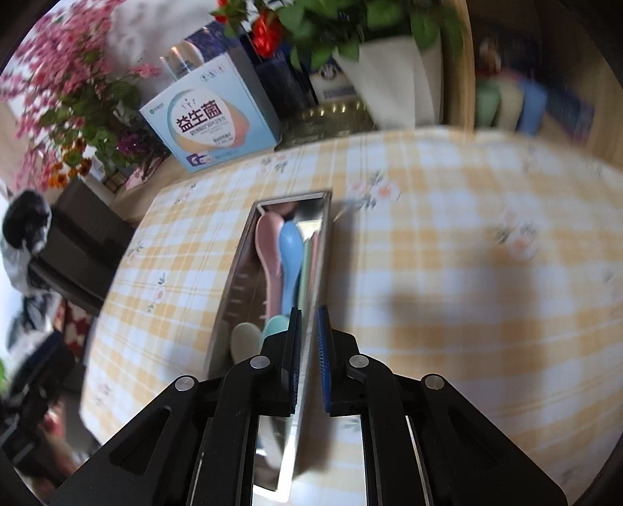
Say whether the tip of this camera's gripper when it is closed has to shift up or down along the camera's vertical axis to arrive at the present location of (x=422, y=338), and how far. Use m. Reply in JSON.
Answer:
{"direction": "down", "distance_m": 0.031}

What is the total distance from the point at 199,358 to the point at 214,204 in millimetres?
254

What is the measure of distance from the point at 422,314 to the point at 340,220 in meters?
0.139

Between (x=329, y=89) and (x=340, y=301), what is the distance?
53.4cm

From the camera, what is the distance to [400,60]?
21.0 centimetres

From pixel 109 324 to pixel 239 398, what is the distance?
17.95 inches

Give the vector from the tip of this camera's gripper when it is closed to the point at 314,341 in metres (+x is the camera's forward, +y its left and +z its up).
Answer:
(0.054, -0.005, -0.029)

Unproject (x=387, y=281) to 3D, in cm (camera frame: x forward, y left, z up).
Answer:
(21.7, -7.5, -2.2)

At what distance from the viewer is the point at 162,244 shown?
15.02 inches

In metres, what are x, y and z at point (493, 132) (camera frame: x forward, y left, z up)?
(0.257, -0.297, 0.200)

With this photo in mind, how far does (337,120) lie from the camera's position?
45.8 cm

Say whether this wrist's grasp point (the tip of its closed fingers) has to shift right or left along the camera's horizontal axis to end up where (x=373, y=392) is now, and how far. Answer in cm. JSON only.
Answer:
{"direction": "right", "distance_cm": 1.8}

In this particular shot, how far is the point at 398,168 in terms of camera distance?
28.9 cm

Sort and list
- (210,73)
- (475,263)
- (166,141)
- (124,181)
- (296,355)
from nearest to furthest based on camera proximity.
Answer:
1. (296,355)
2. (475,263)
3. (210,73)
4. (166,141)
5. (124,181)

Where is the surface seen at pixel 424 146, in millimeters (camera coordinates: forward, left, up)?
(289, -168, 161)

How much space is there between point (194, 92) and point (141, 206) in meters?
0.422

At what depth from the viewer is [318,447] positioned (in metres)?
0.156

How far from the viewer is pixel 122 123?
1.992 feet

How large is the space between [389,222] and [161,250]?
0.369 metres

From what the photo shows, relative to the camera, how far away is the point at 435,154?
0.908ft

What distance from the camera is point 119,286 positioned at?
0.375 metres

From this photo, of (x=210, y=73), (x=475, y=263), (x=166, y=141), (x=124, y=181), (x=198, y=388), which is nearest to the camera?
(x=198, y=388)

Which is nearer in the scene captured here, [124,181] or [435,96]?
[435,96]

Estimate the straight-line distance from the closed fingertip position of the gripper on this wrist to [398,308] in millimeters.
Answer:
108

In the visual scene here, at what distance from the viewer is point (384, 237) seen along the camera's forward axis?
0.243m

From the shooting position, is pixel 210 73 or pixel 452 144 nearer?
pixel 452 144

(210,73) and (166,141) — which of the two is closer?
(210,73)
